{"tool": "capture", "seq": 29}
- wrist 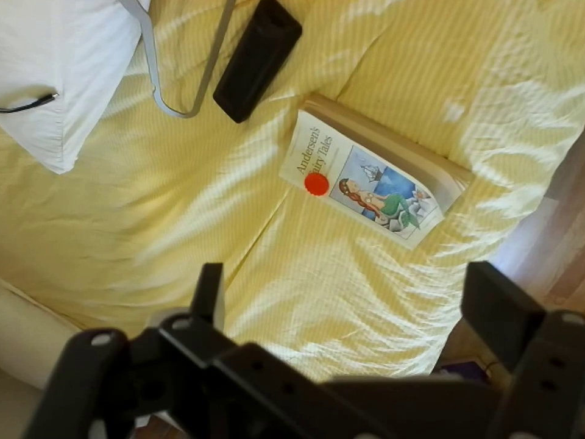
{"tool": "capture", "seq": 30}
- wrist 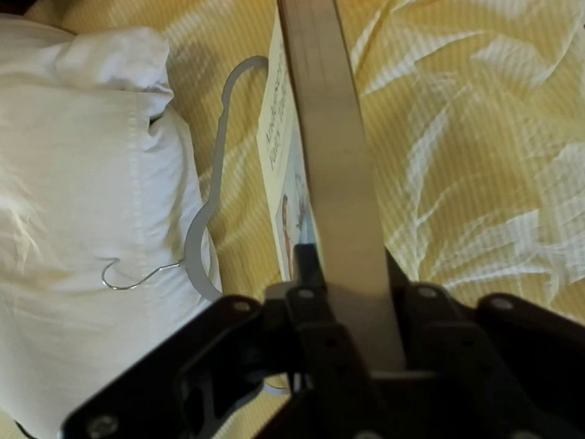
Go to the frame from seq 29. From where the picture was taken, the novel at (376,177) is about fifty-two centimetres away.
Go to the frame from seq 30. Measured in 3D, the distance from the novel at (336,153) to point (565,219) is thirty-eight centimetres.
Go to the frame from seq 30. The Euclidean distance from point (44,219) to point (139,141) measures thirteen centimetres.
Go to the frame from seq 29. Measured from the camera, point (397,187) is fifty-one centimetres away.
